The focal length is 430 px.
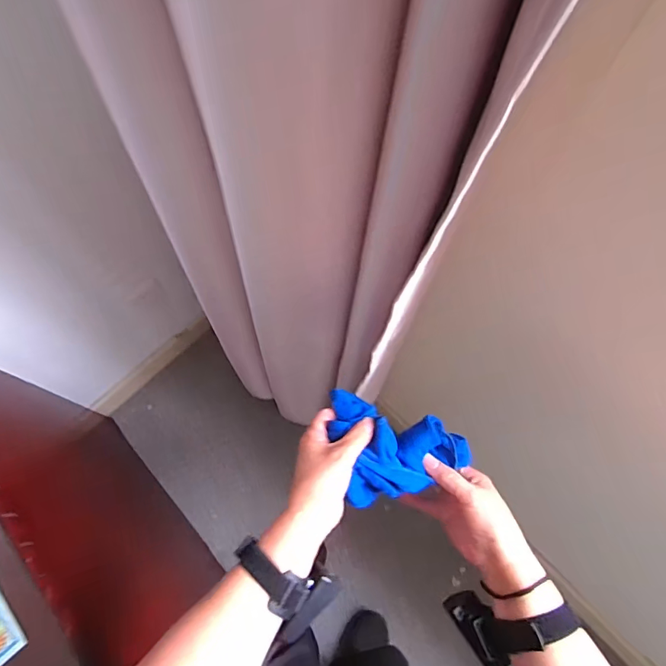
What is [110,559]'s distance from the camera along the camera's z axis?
3.069 ft

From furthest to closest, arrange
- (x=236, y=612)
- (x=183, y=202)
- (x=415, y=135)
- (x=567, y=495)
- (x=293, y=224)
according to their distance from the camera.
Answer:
(x=567, y=495)
(x=183, y=202)
(x=293, y=224)
(x=236, y=612)
(x=415, y=135)

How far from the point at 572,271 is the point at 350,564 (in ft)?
2.817

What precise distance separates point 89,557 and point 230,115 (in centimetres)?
103.2

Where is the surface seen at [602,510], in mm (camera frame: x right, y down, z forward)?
(412, 279, 711)

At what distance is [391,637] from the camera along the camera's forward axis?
3.449 feet

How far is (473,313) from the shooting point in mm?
809

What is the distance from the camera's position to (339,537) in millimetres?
1100

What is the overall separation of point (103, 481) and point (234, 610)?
892 millimetres

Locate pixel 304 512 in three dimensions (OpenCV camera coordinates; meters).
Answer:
(-0.026, 0.160, 0.371)

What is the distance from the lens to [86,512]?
3.132 feet

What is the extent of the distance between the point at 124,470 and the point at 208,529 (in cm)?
28.0

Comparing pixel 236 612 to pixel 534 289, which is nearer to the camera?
pixel 236 612

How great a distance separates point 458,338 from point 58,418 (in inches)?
39.65

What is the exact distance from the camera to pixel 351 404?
0.457 m

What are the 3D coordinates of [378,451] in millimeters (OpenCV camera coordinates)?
(42, 118, 426)

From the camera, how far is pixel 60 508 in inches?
36.23

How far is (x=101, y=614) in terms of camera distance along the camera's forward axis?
2.822 feet

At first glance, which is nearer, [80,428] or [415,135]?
[415,135]

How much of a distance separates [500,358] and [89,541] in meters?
0.983

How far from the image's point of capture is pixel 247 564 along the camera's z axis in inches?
13.68

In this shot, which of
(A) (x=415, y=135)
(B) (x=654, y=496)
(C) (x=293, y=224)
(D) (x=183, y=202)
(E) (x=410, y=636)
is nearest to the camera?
(A) (x=415, y=135)

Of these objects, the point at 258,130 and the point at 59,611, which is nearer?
the point at 258,130
